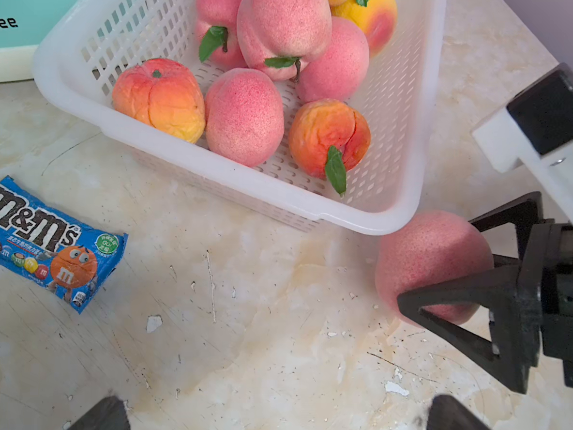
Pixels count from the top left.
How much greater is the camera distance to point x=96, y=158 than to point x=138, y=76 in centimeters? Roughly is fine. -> 6
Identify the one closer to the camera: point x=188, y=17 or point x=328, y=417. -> point x=328, y=417
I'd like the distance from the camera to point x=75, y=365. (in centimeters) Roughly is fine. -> 22
